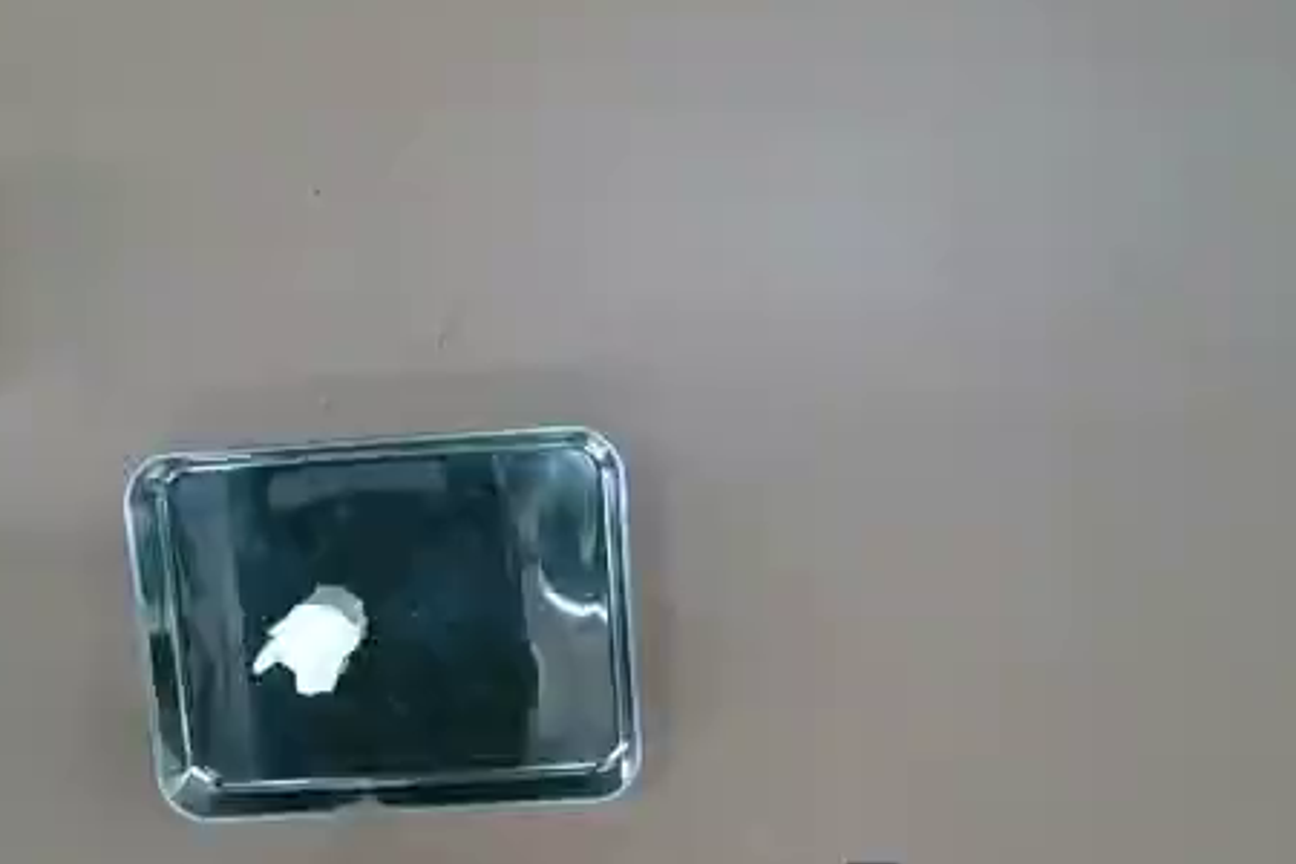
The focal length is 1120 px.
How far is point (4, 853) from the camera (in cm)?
63.4
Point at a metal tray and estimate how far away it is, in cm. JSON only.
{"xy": [485, 692], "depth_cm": 60.7}
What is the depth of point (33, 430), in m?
0.606
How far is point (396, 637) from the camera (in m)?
0.605
